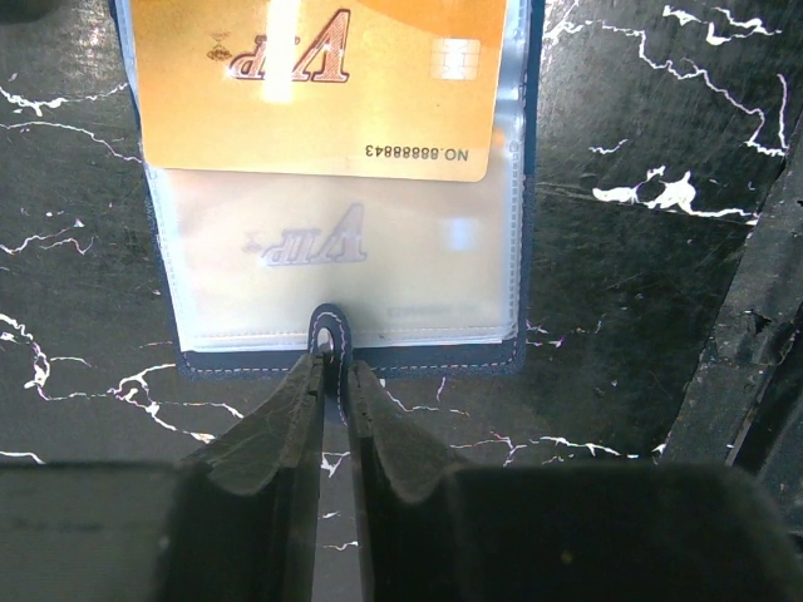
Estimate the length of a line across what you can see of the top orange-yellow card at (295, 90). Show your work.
True size ≈ 8.5 cm
Edges: (138, 90), (494, 90)
Apparent size = 494 − 138 = 356 px
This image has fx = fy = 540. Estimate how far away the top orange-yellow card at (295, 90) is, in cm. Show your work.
Distance = focal length × true size ÷ apparent size = 540 × 8.5 ÷ 356 = 12.9 cm
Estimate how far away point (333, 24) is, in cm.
12.3
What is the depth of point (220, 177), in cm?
13.9
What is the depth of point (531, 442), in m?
0.173
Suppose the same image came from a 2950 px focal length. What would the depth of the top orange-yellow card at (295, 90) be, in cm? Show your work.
Distance = focal length × true size ÷ apparent size = 2950 × 8.5 ÷ 356 = 70.4 cm
